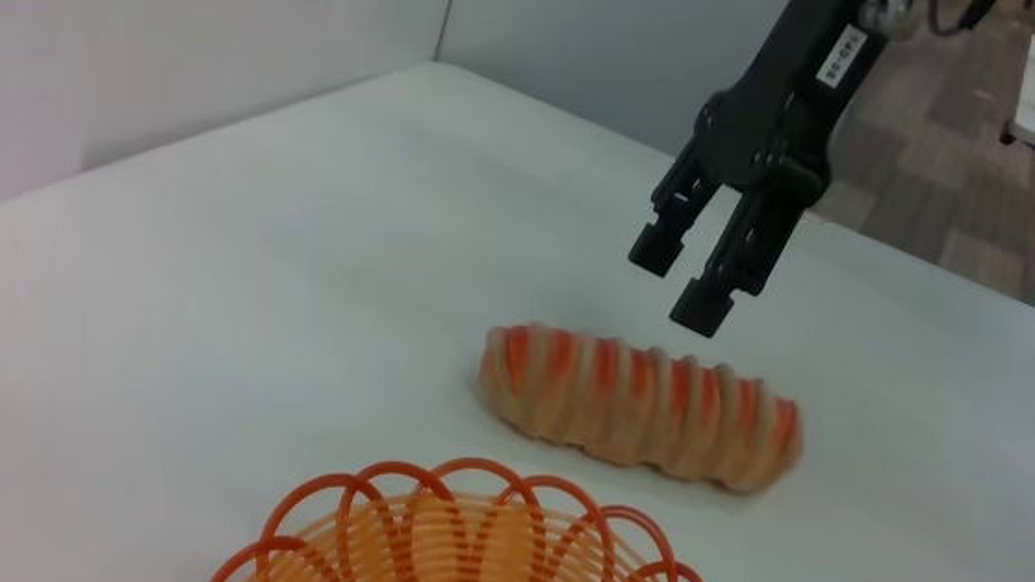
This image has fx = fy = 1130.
Measured side to side, is the bread at (x=637, y=403) larger than 33 mm?
(A) No
(B) Yes
(B)
What's the overall length of the bread at (x=637, y=403)?
(A) 136 mm
(B) 35 mm
(C) 69 mm
(A)
Depth of the bread at (x=637, y=403) from the viewer?
(A) 287 mm
(B) 448 mm
(B)
